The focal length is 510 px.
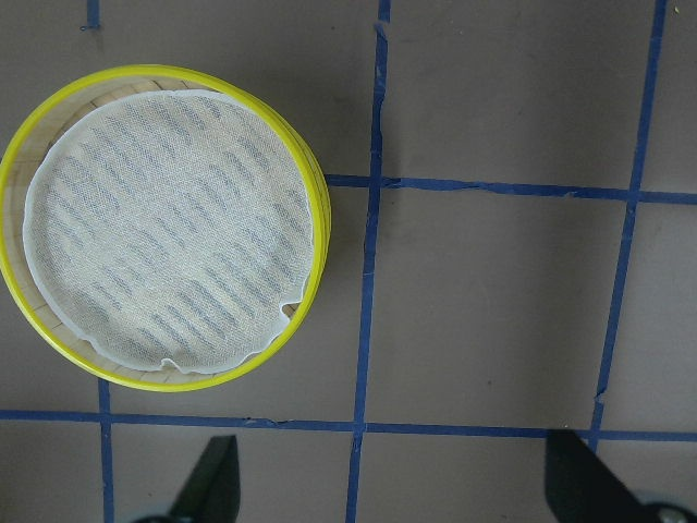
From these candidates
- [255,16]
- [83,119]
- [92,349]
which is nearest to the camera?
[83,119]

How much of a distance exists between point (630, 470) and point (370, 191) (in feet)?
1.279

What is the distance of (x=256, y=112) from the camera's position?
0.321 m

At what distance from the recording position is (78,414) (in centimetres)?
48.8

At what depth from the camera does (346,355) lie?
1.584 feet

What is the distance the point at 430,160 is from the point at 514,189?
81mm

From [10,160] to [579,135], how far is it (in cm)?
44.2

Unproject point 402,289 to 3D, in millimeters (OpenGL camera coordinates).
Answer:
(48, -26, -472)

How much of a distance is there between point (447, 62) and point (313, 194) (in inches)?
7.59

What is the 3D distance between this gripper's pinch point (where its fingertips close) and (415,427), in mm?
360

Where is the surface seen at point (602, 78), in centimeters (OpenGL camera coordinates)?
(21.9, 15.9, -43.9)

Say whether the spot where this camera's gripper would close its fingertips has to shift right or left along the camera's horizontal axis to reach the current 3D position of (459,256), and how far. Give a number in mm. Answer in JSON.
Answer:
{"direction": "right", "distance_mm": 88}

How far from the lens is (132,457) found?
497 millimetres

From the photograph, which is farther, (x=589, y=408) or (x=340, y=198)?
(x=589, y=408)

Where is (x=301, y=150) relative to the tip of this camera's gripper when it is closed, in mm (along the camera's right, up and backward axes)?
(-45, 131, -175)

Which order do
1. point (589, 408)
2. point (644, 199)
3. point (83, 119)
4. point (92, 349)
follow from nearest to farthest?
point (83, 119)
point (92, 349)
point (644, 199)
point (589, 408)

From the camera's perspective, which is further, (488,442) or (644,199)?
(488,442)

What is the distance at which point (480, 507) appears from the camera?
51.9 cm

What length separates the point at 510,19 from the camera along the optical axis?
42.7 centimetres

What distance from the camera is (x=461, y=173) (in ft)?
1.483

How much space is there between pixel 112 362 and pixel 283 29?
297mm

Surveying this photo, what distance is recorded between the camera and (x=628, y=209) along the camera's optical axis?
462 mm

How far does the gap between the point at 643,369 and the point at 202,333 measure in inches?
16.41

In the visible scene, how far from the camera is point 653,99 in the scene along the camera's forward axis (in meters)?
0.444

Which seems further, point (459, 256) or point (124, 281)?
point (459, 256)

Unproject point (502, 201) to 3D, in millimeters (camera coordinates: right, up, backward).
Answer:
(137, 55, -458)

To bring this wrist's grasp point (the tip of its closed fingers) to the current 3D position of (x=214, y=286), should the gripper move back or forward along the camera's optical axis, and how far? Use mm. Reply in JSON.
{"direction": "forward", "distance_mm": 217}
